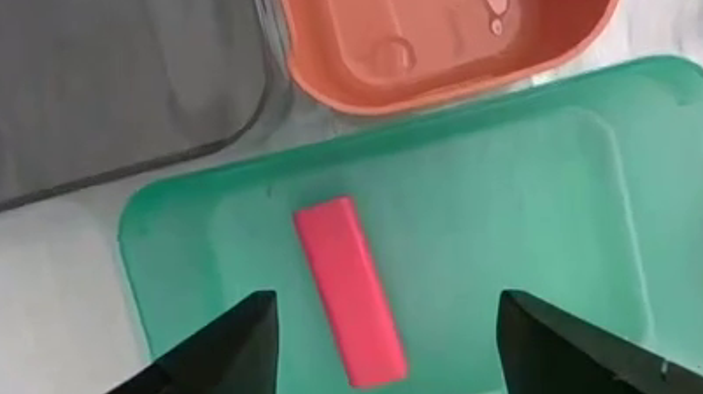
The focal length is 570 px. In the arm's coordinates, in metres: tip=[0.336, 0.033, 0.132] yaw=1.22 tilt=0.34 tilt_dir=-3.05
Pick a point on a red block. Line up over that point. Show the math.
Red block: at (347, 291)
Spot straight below the gripper: (405, 248)
Gap right in the image ≈ -0.023 m
Gap up in the image ≈ -0.017 m
Image right, in the arm's axes = (cos(yaw), sin(yaw)) = (cos(1.22), sin(1.22)) = (0.344, 0.939)
Image up, in the arm's axes = (-sin(yaw), cos(yaw)) = (-0.939, 0.344)
Move = gap right × image right + gap up × image up = -0.023 × (0.344, 0.939) + (-0.017) × (-0.939, 0.344) = (0.008, -0.027) m
Target = tip + move = (0.336, 0.033) + (0.008, -0.027) = (0.344, 0.006) m
Length of the move = √(0.008² + (-0.027)²) = 0.028 m
Lined up before moving (within 0.02 m)? 0.028 ≥ 0.02, so no
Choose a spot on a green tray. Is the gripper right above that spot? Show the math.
Green tray: at (614, 221)
Spot straight below the gripper: (405, 248)
Gap right in the image ≈ 0.086 m
Gap up in the image ≈ 0.012 m
Image right, in the arm's axes = (cos(yaw), sin(yaw)) = (cos(1.22), sin(1.22)) = (0.344, 0.939)
Image up, in the arm's axes = (-sin(yaw), cos(yaw)) = (-0.939, 0.344)
Move = gap right × image right + gap up × image up = 0.086 × (0.344, 0.939) + 0.012 × (-0.939, 0.344) = (0.018, 0.085) m
Target = tip + move = (0.336, 0.033) + (0.018, 0.085) = (0.354, 0.118) m
Length of the move = √(0.018² + 0.085²) = 0.087 m
Lined up (within 0.02 m)? 0.087 ≥ 0.02, so no
